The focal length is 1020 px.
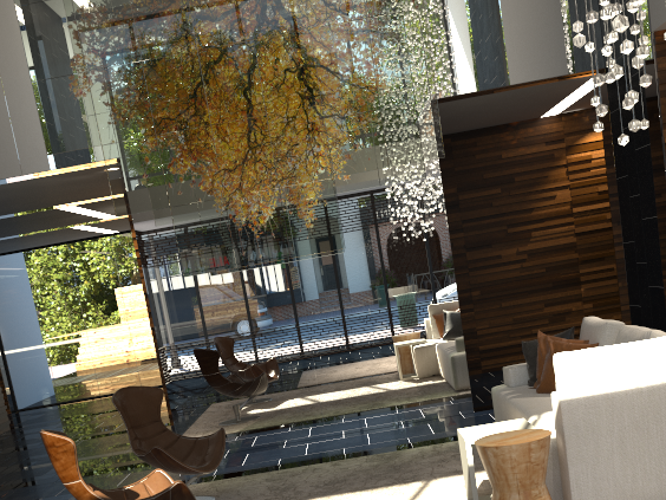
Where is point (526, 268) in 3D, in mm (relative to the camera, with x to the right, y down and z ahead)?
(2292, 240, 12436)

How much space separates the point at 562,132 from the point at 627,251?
132 inches

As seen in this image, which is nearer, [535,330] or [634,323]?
[634,323]

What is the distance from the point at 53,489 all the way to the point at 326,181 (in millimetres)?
3691

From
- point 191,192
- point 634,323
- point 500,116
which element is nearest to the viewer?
point 191,192

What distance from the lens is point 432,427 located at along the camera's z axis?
9.05 meters

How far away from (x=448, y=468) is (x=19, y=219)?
8.01 meters

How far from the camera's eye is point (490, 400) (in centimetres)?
1011

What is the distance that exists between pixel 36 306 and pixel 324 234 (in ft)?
37.5

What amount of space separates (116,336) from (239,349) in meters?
9.65

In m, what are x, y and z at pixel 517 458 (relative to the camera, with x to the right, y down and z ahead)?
(0.92, 1.01, 4.99)

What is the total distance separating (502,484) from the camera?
16.6 ft

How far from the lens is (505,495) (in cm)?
506

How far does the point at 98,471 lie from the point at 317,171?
365cm

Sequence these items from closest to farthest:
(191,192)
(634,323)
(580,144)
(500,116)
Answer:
(191,192)
(634,323)
(500,116)
(580,144)

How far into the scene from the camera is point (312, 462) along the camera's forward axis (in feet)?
27.1

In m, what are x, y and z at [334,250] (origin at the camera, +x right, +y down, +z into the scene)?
(0.01, 0.01, 8.60)

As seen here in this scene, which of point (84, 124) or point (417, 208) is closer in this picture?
point (84, 124)

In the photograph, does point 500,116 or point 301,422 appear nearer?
point 301,422

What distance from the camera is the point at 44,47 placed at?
865 cm

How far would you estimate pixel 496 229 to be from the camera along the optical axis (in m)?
12.4

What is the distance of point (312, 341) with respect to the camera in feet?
31.2

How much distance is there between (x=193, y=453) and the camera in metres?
7.41
